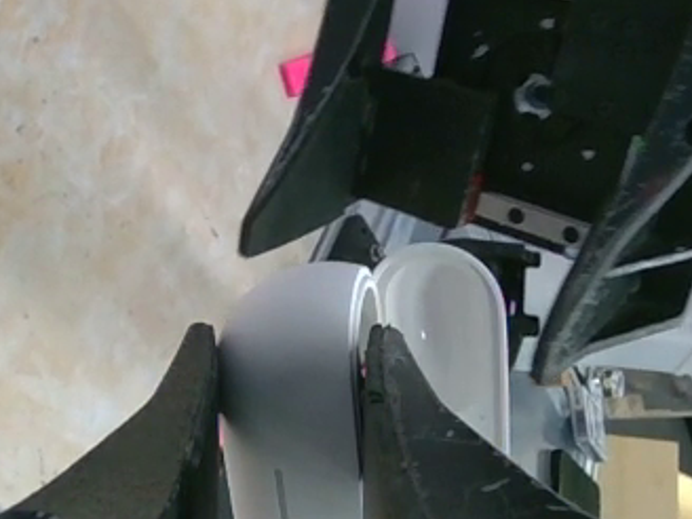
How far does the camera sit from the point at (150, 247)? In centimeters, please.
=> That's 51.9 centimeters.
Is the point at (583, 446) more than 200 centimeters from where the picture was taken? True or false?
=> False
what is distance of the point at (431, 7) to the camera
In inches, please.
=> That's 30.9 inches.
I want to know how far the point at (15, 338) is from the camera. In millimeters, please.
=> I'd estimate 428 millimeters.
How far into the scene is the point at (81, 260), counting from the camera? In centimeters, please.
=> Approximately 47.0 centimeters.
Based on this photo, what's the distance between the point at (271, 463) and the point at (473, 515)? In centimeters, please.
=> Approximately 6.4 centimeters.
